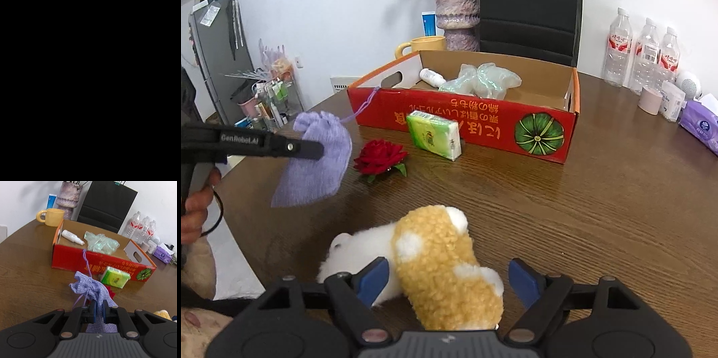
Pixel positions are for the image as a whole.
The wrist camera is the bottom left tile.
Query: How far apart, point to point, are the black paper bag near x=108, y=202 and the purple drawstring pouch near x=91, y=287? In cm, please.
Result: 55.6 centimeters.
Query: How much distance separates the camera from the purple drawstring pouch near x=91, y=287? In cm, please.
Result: 15.2 centimeters.
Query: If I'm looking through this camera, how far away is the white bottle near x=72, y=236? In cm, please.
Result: 41.3 centimeters.
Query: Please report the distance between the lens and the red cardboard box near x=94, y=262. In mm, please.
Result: 282 millimeters.
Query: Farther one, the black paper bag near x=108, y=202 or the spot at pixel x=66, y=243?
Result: The black paper bag near x=108, y=202.
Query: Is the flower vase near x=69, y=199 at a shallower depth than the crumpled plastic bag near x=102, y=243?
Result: Nope.
